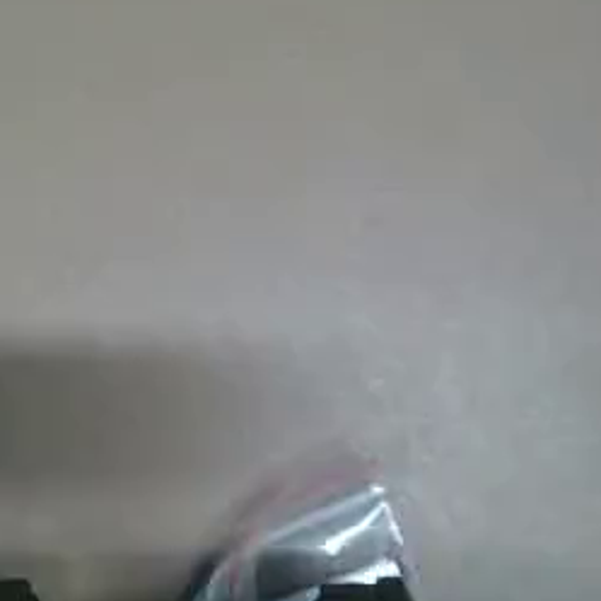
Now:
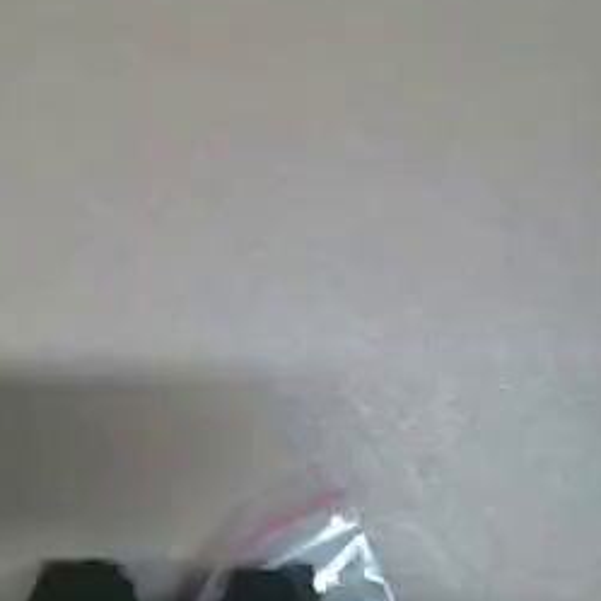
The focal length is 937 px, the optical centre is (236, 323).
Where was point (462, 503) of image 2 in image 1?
[463, 471]
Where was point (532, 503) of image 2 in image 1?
[530, 471]
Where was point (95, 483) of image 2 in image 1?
[114, 454]
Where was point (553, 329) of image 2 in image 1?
[552, 305]
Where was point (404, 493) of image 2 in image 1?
[408, 462]
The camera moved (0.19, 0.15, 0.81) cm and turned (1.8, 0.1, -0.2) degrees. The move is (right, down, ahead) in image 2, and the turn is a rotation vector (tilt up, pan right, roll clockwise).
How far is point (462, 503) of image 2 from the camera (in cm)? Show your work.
Same point in image 1: (463, 471)
Lens distortion: small
Corrected for the turn = (463, 471) rotated by (-1.8, -0.1, 0.2) degrees = (462, 502)
Disparity in y = 502 - 503 = -1 px, too small to triangulate
Depth by eye ≈ 17.6 cm
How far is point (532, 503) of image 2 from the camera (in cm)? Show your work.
Same point in image 1: (530, 471)
Lens distortion: small
Corrected for the turn = (530, 471) rotated by (-1.8, -0.1, 0.2) degrees = (529, 502)
Disparity in x = 529 - 532 = -3 px, too small to triangulate
Depth by eye ≈ 17.7 cm
